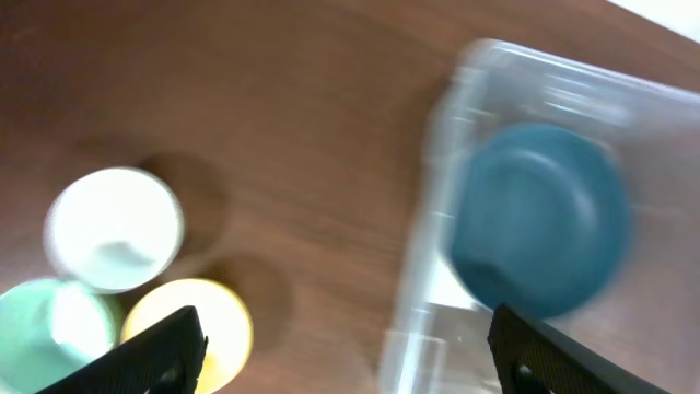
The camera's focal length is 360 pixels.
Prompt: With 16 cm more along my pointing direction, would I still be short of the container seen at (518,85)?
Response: Yes

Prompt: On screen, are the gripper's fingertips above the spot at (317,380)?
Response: Yes

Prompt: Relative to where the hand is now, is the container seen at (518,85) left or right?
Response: Right

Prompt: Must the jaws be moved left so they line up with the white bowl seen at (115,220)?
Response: Yes

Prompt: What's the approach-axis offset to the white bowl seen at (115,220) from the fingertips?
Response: 269 mm

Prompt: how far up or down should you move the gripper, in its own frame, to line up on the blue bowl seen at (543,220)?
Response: Down 135 mm

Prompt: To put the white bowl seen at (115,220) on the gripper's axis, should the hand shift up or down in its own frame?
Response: Down

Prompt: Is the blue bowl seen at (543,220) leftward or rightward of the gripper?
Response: Right

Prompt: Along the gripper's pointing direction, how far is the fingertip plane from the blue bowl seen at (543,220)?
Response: 292 mm

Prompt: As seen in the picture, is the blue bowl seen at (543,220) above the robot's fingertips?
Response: Yes

